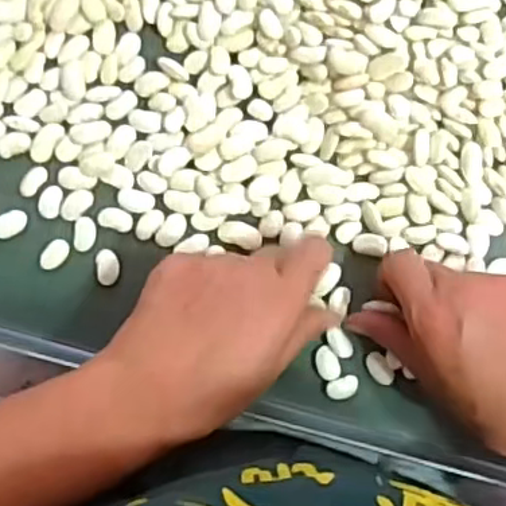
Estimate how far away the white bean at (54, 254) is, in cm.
44.4
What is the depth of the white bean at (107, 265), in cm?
44.6
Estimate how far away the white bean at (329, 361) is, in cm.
45.0
